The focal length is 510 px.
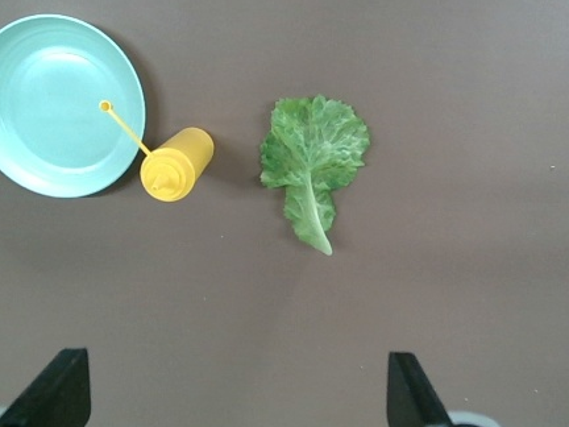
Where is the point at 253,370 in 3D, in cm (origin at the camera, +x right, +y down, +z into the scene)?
(-3.9, 19.6, 65.2)

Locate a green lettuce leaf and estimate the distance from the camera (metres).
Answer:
[311,156], 0.549 metres

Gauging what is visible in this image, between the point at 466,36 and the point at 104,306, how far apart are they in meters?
0.52

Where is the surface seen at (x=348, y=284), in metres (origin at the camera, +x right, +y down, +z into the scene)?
(0.075, 0.083, 0.612)

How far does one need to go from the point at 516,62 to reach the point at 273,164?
0.922ft

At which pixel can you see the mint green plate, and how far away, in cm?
(58,107), 56.0 cm

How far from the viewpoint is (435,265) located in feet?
1.97

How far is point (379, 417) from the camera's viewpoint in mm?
663

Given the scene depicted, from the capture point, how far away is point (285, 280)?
24.21 inches

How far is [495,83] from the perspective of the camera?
53.8 cm

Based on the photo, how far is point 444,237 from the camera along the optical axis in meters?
0.59

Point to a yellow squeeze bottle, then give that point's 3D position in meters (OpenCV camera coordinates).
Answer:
(175, 164), at (-0.092, -0.042, 0.427)

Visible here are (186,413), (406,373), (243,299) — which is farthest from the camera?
(186,413)

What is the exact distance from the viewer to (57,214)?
0.60 metres

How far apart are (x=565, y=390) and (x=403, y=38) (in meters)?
0.47

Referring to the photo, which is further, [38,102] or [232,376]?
[232,376]

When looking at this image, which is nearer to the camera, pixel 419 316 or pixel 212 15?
pixel 212 15

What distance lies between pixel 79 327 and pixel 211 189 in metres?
0.25

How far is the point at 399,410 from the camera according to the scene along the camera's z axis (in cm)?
13.8

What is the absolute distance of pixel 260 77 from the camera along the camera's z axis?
0.55m
